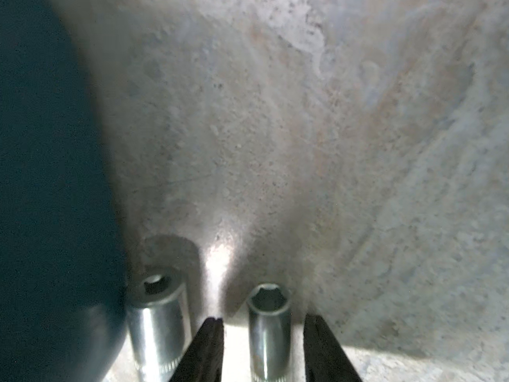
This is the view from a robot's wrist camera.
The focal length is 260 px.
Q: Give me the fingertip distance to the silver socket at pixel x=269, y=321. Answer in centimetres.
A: 1.8 centimetres
